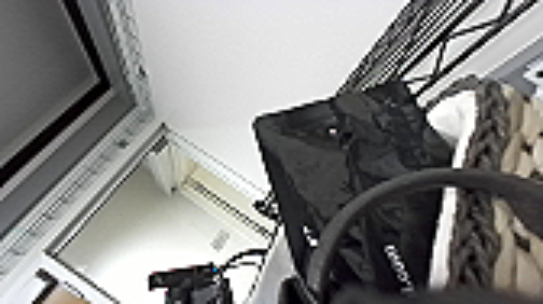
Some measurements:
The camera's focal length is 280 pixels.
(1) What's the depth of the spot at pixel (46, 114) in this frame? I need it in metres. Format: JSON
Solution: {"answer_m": 1.562}
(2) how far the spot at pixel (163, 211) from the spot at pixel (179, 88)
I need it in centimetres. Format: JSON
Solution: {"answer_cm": 183.8}
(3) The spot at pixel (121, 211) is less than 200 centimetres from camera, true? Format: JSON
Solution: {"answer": false}
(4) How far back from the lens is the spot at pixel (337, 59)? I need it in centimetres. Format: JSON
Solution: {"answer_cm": 73.1}
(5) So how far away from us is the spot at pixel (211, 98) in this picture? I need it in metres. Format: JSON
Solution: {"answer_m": 1.231}
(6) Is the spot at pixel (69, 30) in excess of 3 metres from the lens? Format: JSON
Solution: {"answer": false}
